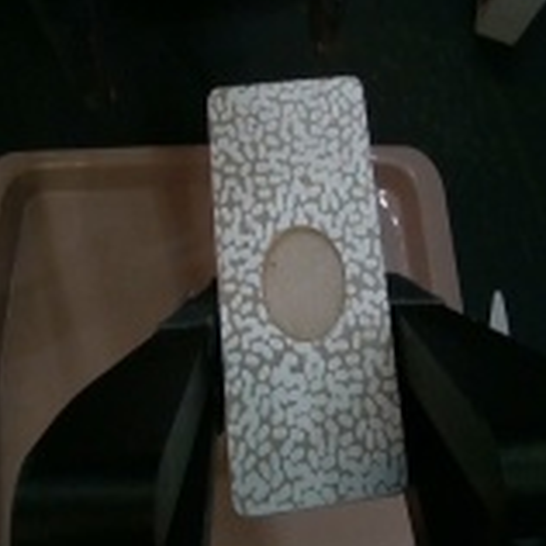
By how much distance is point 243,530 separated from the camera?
260mm

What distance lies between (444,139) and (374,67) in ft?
0.165

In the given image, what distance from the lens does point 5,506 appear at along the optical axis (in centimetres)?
25.7

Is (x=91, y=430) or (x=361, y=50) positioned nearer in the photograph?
(x=91, y=430)

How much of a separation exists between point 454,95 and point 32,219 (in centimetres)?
23.8

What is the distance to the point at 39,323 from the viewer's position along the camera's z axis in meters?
0.271

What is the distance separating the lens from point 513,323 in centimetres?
28.3

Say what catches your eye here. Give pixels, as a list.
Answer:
- rice [309,278]

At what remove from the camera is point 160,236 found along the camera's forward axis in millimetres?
282

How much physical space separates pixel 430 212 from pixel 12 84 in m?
0.235

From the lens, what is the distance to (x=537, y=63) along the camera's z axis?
316 millimetres

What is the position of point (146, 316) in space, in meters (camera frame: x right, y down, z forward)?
(-0.064, 0.016, 0.275)

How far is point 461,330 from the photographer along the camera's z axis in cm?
10.3

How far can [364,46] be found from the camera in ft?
1.027

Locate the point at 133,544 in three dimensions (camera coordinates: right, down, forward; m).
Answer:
(-0.018, 0.026, 0.072)

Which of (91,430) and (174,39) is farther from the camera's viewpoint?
(174,39)

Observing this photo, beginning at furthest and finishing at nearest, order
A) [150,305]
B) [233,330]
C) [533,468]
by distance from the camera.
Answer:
[150,305], [233,330], [533,468]

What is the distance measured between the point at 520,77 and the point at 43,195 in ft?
0.898
